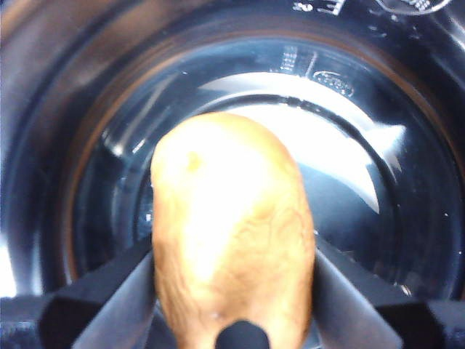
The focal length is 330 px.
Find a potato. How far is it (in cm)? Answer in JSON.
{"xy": [229, 233], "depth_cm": 8.1}
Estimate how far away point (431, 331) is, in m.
0.055
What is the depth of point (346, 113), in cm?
17.2
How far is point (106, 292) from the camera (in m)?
0.072
